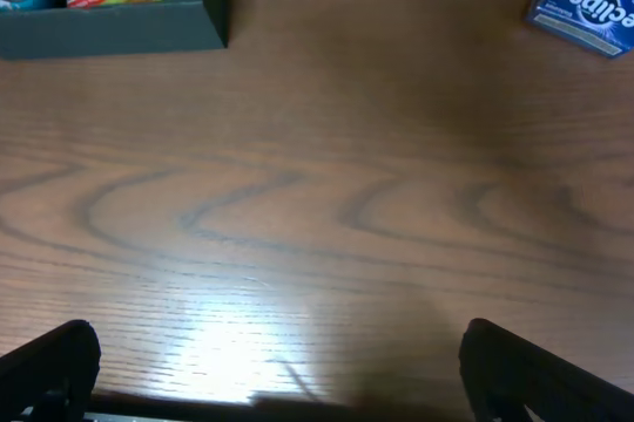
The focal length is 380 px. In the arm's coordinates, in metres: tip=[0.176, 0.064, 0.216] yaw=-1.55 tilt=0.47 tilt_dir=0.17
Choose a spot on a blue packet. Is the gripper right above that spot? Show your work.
Blue packet: at (589, 21)
Where the gripper would land: (295, 261)
Error right in the image ≈ 0.221 m
Error up in the image ≈ 0.185 m
Image right, in the arm's axes = (cos(yaw), sin(yaw)) = (cos(-1.55), sin(-1.55)) = (0.021, -1.000)
Image up, in the arm's axes = (-sin(yaw), cos(yaw)) = (1.000, 0.021)
Move = error right × image right + error up × image up = 0.221 × (0.021, -1.000) + 0.185 × (1.000, 0.021) = (0.190, -0.217) m
New position = tip + move = (0.176, 0.064) + (0.190, -0.217) = (0.366, -0.153) m
Length of the move = √(0.190² + (-0.217)²) = 0.288 m
Lined up (within 0.02 m)? 0.288 ≥ 0.02, so no
